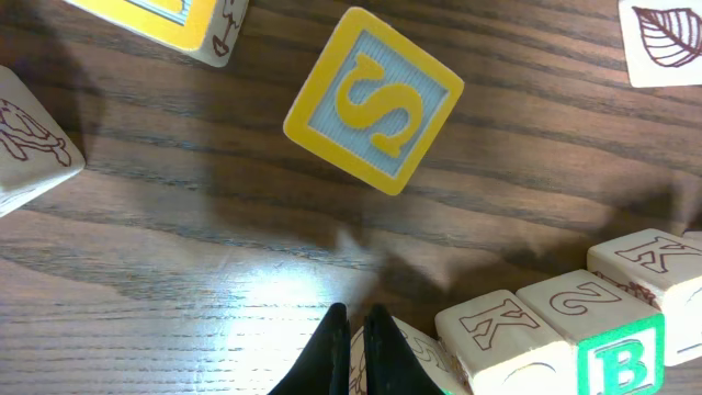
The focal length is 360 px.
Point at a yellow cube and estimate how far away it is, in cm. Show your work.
Pixel: (381, 92)
Edge pixels: (336, 165), (410, 42)
Size in the image = sqrt((410 - 336)**2 + (165 - 42)**2) = 144 px
Actual size ~ 3.0 cm
Depth = focal length * actual size / size in the image = 360 * 3.0 / 144 = 7.5 cm
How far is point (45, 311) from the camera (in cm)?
10.3
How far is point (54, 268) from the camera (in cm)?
10.0
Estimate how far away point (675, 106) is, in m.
0.123
